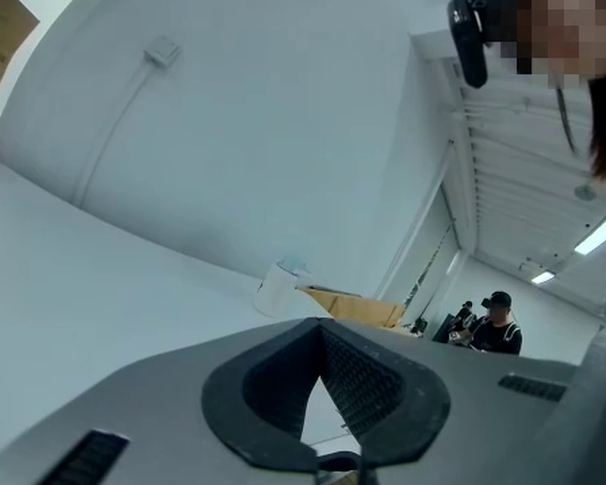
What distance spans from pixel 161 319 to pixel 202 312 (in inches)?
3.75

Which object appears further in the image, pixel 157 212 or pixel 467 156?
pixel 467 156

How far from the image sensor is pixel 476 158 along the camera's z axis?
5.677 ft

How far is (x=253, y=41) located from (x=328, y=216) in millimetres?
820

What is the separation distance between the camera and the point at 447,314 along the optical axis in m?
3.951

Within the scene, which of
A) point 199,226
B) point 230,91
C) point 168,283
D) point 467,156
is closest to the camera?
point 168,283

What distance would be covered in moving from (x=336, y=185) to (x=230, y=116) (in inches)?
22.64

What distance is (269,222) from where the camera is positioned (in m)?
0.846

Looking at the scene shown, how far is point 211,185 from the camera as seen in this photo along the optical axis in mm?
654

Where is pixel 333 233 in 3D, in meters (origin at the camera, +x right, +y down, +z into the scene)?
(0.165, -0.050, 1.094)

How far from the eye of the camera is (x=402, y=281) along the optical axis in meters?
2.547

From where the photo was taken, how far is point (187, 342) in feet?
1.004

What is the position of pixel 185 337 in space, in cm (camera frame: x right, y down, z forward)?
(-20.1, 16.6, 31.5)

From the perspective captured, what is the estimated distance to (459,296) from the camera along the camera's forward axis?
3890 mm

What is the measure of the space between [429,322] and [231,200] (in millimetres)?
5057

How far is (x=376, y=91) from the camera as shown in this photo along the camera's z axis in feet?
2.793

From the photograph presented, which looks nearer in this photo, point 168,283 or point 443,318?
point 168,283

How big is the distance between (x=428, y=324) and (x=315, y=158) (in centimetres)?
490.0

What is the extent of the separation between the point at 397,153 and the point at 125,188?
1.376 m

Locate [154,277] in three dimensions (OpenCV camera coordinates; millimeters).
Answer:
(-327, 84, 401)

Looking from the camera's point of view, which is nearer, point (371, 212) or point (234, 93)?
point (234, 93)

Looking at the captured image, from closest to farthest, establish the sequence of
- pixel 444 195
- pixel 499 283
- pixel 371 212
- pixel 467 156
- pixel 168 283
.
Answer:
pixel 168 283 → pixel 371 212 → pixel 467 156 → pixel 444 195 → pixel 499 283

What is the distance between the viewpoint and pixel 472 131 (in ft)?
4.766
